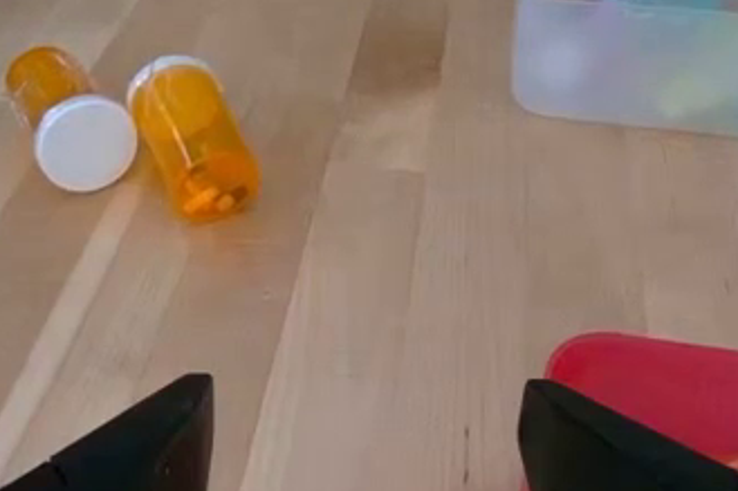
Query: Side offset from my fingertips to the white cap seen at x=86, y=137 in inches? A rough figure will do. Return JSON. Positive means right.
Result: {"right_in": -4}
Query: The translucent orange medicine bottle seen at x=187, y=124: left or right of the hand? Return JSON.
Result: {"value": "left"}
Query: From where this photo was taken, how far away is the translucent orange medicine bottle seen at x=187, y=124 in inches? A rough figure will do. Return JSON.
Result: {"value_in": 12}
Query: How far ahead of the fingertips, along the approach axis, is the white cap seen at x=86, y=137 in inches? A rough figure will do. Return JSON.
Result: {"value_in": 9}
